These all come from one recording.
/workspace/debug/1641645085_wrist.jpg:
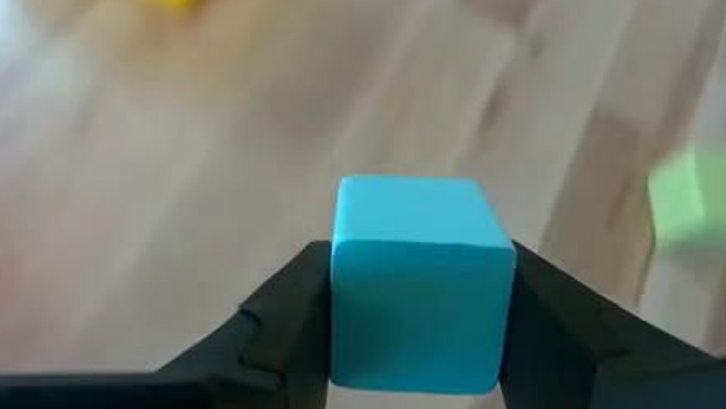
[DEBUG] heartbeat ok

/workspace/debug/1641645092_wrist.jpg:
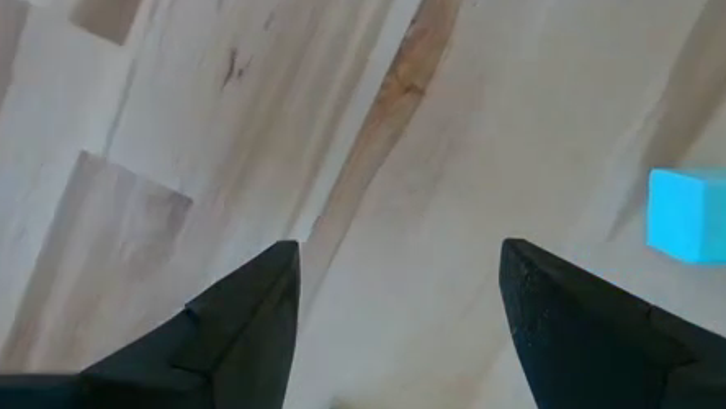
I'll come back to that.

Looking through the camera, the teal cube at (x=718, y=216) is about 17.2 centimetres away.
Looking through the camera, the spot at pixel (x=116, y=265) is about 19.8 centimetres away.
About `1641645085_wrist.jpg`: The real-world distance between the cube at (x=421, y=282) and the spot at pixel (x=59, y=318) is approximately 15.9 centimetres.
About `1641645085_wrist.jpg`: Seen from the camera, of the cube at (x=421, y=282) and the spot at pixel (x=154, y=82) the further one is the spot at pixel (x=154, y=82).
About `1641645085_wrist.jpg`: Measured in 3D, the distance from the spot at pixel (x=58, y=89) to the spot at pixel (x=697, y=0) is 30.9 centimetres.
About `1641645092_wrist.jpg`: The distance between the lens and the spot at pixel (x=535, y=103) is 19.7 centimetres.
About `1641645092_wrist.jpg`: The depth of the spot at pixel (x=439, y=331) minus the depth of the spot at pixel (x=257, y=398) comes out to 13.5 centimetres.
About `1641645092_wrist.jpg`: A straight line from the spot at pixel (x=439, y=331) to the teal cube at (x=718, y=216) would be 10.5 centimetres long.
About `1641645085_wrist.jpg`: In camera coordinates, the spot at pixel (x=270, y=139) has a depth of 21.9 centimetres.
